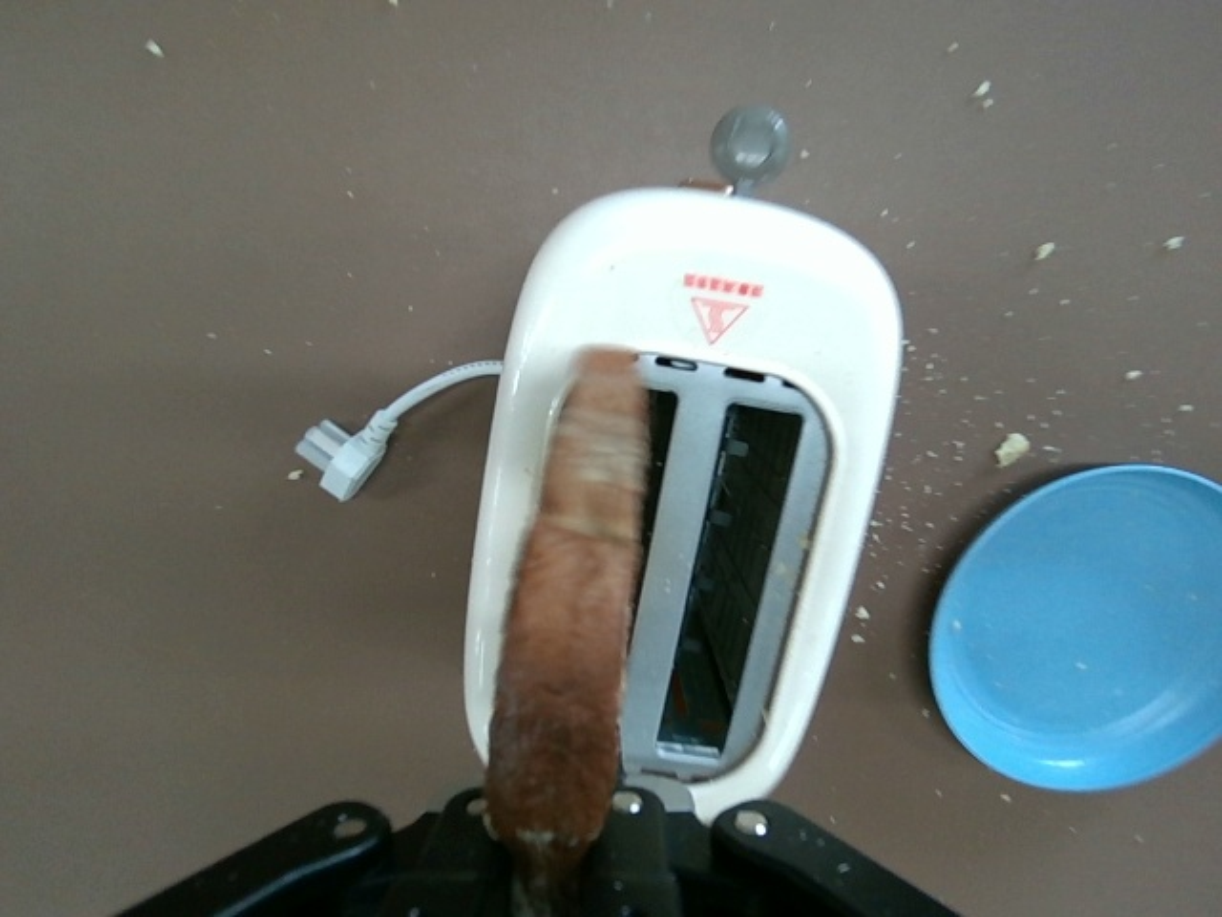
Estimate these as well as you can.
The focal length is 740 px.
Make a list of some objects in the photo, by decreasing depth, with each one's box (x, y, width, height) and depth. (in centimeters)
1. blue plate: [930, 464, 292, 327]; 42.9 cm
2. bread crumb: [995, 432, 36, 36]; 40.2 cm
3. white toaster: [464, 189, 437, 631]; 22.6 cm

